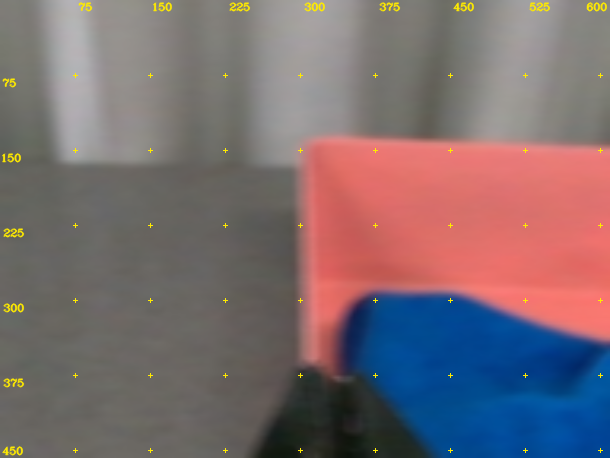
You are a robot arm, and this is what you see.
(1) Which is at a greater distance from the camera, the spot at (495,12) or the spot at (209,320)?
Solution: the spot at (495,12)
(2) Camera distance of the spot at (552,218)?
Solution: about 0.582 m
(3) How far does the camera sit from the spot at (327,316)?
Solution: about 0.572 m
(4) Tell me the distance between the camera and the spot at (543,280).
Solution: about 0.606 m
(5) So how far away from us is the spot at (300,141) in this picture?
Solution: about 0.737 m
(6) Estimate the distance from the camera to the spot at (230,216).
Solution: about 0.673 m
